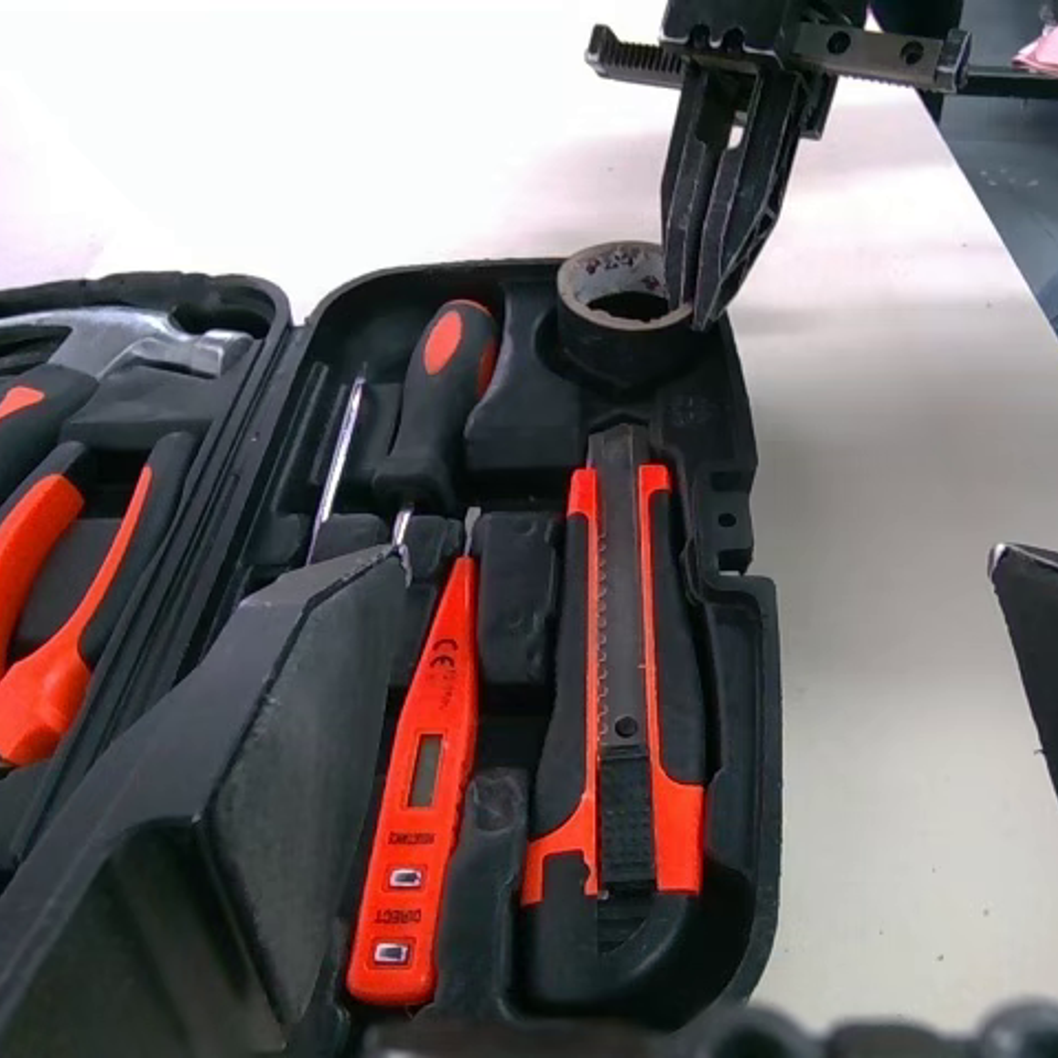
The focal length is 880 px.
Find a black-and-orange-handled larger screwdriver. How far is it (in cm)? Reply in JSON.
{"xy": [611, 891], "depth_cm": 17.5}
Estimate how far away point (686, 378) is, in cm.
26.6
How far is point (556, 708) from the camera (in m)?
0.199
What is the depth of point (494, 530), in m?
0.231
